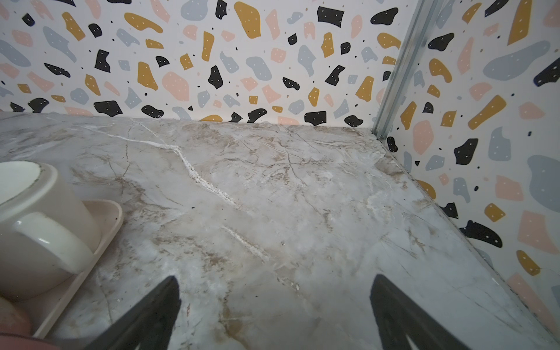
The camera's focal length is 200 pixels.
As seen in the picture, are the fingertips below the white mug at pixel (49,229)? yes
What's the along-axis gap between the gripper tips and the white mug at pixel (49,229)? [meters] 0.050
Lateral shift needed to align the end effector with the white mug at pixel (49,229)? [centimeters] left: 17.0
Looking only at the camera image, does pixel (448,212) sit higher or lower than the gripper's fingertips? higher
